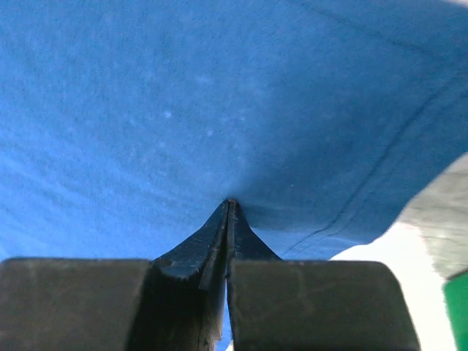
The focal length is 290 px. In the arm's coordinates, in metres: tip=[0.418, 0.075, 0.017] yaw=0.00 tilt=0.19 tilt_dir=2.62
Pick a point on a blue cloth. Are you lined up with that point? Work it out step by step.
Blue cloth: pixel (316, 112)
Spot straight below the gripper: (231, 204)
Offset right in the picture ≈ 0.034 m
Offset up in the picture ≈ 0.059 m
Picture right, in the arm's axes = (cos(yaw), sin(yaw)) = (cos(0.00), sin(0.00)) = (1.000, 0.000)
Picture up, in the arm's axes = (-sin(yaw), cos(yaw)) = (0.000, 1.000)
Move = offset right * picture right + offset up * picture up = 0.034 * (1.000, 0.000) + 0.059 * (0.000, 1.000) = (0.034, 0.059) m
Target = tip + move = (0.418, 0.075) + (0.034, 0.059) = (0.452, 0.134) m
Length of the move = sqrt(0.034^2 + 0.059^2) = 0.068 m
Lined up (within 0.02 m)? 0.068 >= 0.02, so no
